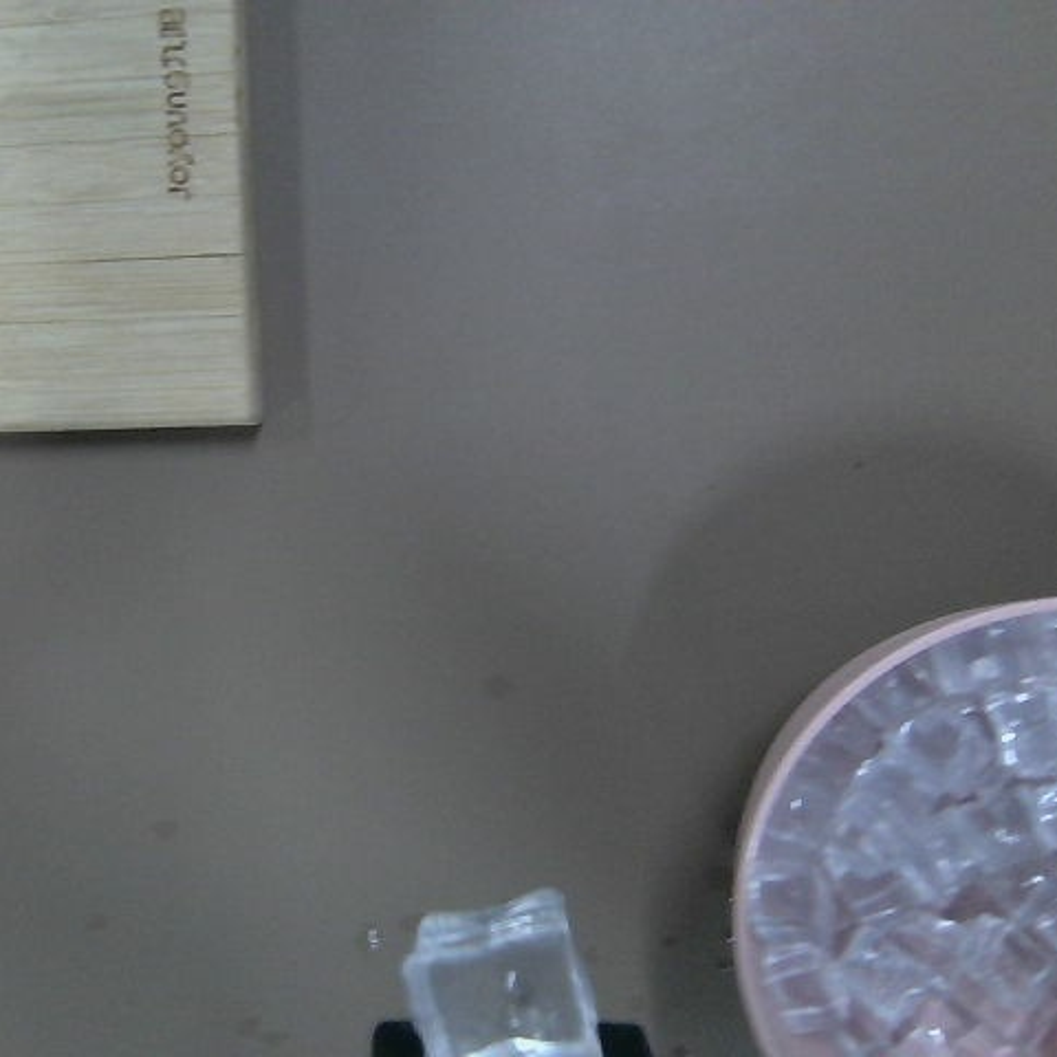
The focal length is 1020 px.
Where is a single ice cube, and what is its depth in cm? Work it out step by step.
Location: (489, 996)
Edges: (411, 1008), (585, 969)
Apparent span = √((585 - 411)² + (1008 - 969)²) = 178 px
Physical span ≈ 2.6 cm
Distance = focal length · physical span / apparent span = 1020 · 2.6 / 178 = 14.9 cm
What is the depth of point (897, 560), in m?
0.381
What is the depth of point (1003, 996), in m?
0.338
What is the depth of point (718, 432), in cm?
38.6
